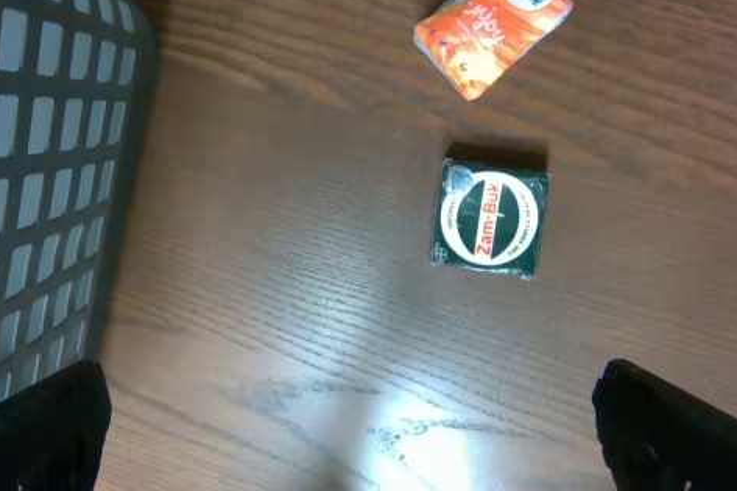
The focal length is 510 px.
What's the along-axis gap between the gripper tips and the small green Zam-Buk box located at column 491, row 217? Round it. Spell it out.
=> Eight inches.
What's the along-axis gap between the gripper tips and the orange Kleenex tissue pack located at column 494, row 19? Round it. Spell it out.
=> Nine inches.
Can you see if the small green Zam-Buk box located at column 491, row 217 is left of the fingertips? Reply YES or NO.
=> NO.
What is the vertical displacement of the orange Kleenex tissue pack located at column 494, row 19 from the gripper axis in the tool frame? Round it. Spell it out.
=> Two inches up.
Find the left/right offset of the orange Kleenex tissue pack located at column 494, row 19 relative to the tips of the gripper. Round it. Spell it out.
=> Three inches to the right.
